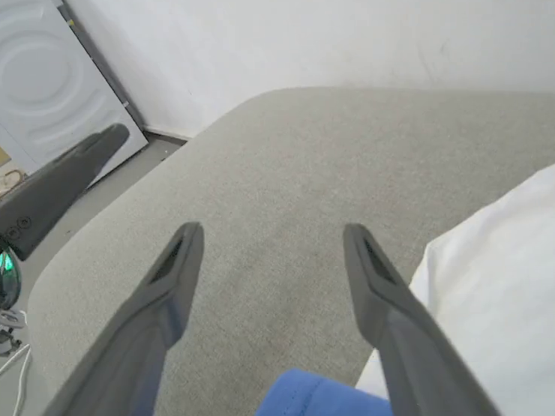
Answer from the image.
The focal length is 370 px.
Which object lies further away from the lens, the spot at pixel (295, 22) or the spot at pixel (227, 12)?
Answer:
spot at pixel (227, 12)
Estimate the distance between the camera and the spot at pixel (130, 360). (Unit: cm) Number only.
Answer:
6.7
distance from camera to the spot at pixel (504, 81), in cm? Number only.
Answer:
52.1
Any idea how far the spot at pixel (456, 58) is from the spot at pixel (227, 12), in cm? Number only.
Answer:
51.2
